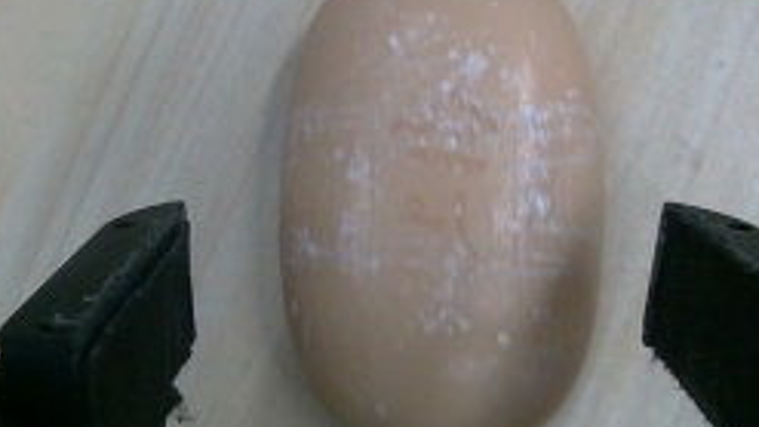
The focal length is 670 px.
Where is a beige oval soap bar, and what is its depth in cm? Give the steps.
Position in the image: (440, 167)
Opposite edges: (284, 205), (600, 205)
Span in the image = 600 − 284 = 316 px
Actual span ≈ 5.6 cm
Distance = focal length × actual span / span in the image = 670 × 5.6 / 316 = 11.9 cm
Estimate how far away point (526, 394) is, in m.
0.113
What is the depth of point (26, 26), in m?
0.148
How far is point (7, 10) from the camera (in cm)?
14.9
